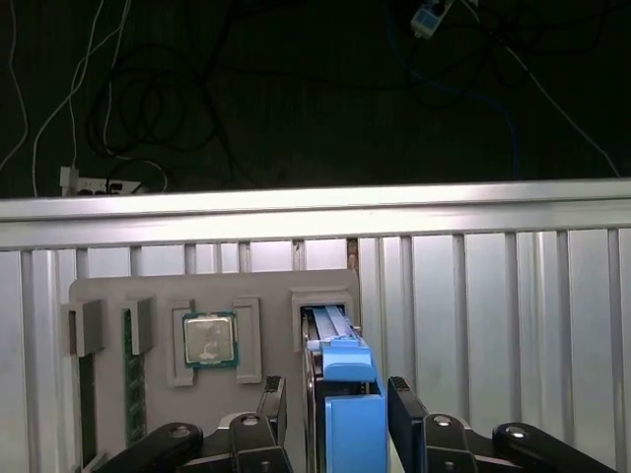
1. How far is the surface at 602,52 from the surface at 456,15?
Looks like 447 mm.
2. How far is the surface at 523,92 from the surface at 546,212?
Looks like 1032 mm.
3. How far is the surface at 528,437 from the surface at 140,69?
Looks like 1283 mm.
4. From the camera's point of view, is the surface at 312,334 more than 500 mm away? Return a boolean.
False
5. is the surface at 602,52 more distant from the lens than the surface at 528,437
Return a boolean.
True
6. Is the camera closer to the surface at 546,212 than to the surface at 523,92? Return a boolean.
True
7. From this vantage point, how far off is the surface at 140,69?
I'd estimate 1117 mm.
